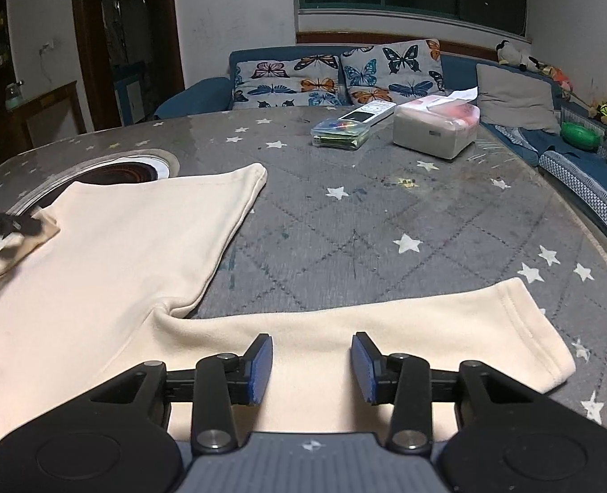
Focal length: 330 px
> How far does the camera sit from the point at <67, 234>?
11.2 inches.
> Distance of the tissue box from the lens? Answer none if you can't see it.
14.4 inches.
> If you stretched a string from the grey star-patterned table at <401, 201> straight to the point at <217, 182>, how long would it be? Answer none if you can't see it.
7.1 inches.
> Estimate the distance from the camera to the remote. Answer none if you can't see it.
19.9 inches.
